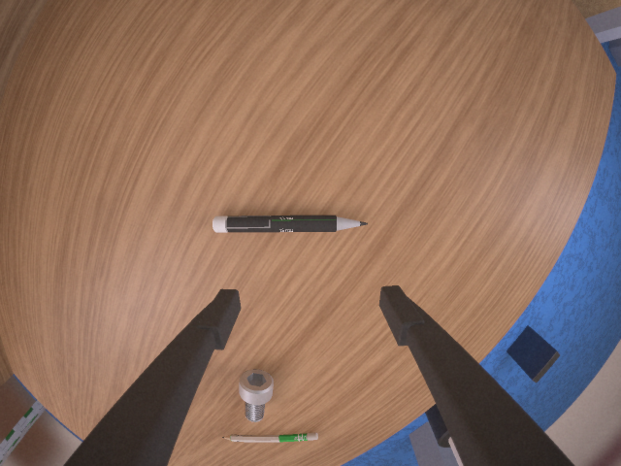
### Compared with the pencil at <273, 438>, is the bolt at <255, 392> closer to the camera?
yes

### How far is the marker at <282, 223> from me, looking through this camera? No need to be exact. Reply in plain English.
I'd estimate 7 in.

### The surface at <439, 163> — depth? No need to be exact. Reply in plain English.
It's roughly 7 in from the lens.

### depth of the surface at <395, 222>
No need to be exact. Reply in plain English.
Its depth is about 7 in.

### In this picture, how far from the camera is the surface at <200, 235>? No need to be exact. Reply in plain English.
The camera is 7 in from the surface at <200, 235>.

